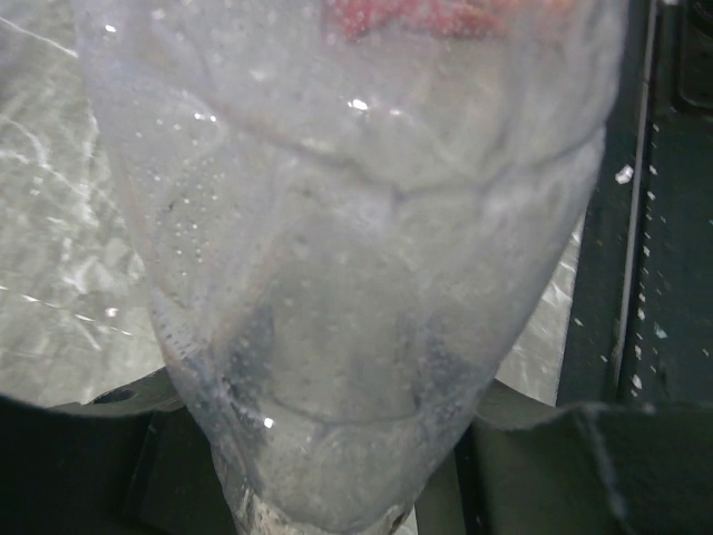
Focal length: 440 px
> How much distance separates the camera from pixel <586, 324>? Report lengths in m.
Around 0.242 m.
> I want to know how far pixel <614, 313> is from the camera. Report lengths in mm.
Approximately 244 mm.
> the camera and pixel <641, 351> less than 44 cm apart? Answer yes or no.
yes
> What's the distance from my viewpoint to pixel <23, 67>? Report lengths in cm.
Roughly 36.5 cm.
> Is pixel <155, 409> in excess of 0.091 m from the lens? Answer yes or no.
no
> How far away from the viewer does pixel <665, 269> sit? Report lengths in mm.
249 mm from the camera.
